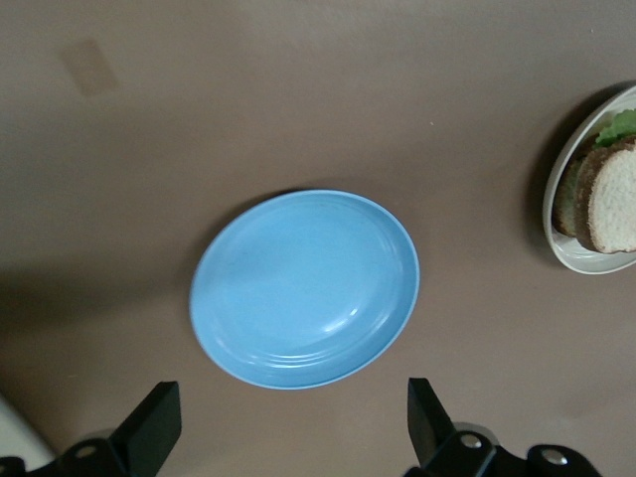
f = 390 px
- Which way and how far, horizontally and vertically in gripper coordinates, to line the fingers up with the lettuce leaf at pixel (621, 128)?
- The gripper should go 27.7 cm to the right and 14.8 cm up.
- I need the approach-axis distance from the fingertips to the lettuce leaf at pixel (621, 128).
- 18.9 cm.
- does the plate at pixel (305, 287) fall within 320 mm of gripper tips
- Yes.
